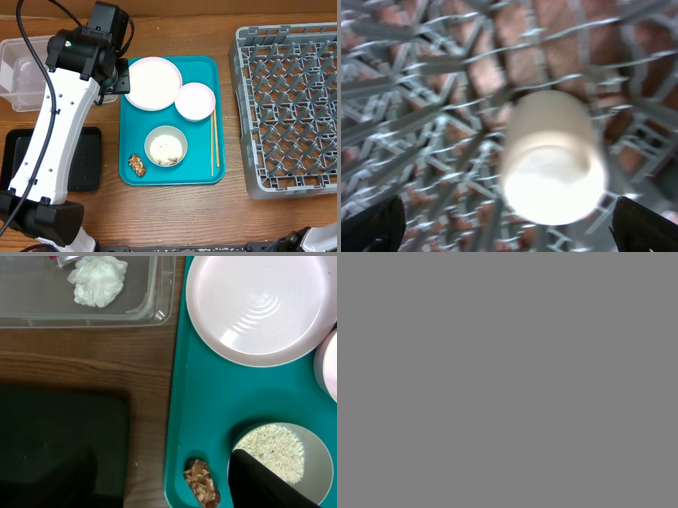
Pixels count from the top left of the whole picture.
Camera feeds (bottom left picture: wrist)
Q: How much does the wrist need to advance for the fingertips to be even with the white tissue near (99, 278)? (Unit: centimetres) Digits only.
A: 25.1
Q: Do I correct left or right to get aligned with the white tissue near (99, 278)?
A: left
